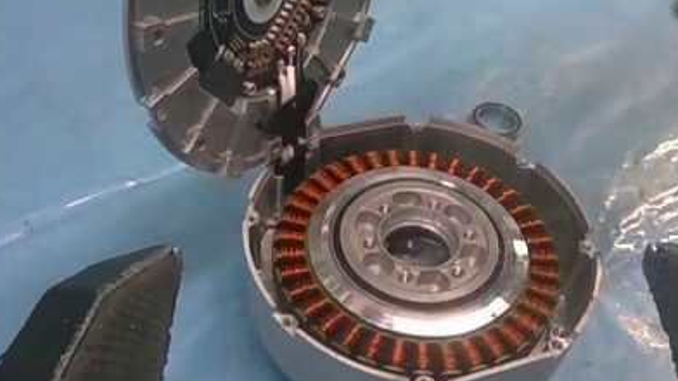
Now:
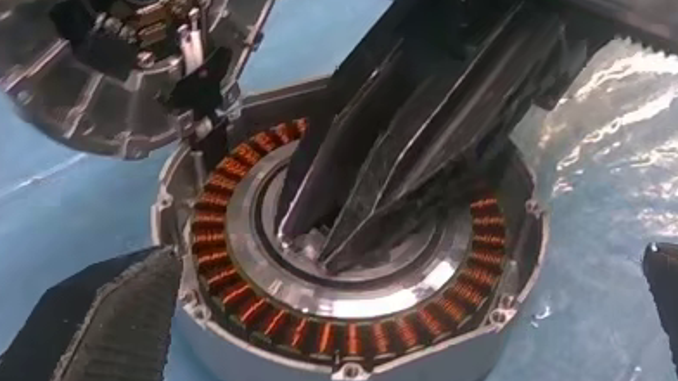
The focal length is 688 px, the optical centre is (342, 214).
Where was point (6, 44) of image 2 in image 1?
[154, 66]
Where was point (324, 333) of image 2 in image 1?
[396, 347]
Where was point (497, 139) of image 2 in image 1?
moved
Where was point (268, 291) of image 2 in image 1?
[346, 306]
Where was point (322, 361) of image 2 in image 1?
[398, 372]
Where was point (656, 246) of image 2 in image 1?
on the gripper
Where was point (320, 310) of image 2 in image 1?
[393, 327]
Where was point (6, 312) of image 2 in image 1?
hidden
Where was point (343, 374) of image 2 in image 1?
out of view
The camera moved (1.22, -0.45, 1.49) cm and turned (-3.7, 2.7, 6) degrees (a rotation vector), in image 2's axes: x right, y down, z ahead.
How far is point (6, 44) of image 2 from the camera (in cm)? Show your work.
In image 1: (154, 66)
Lens distortion: small
Without the rotation = (154, 66) rotated by (3.7, -2.7, -6) degrees = (98, 39)
Parallax in x = 98 - 6 = 92 px
Pixels from centre = 98 - 342 = -244 px
Depth = (focal length * move right - pixels from centre * move ahead) / parallax = (688 * 1.22 - (-244) * 1.49) / 92 = (839.36 - (-363.56)) / 92 = 1202.92 / 92 = 13.1 cm
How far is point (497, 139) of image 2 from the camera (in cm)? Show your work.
In image 1: it moved, so can't triangulate
Depth ~ 15.7 cm
